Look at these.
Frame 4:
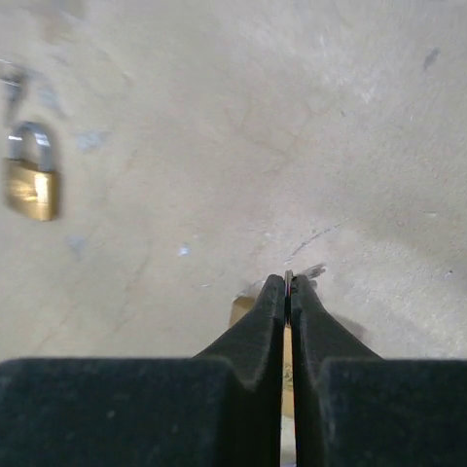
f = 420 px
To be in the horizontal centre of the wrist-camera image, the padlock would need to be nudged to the right.
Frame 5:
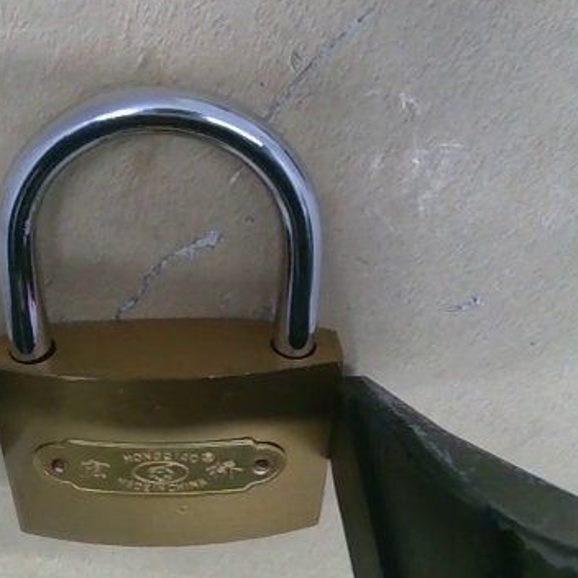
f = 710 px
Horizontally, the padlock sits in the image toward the left.
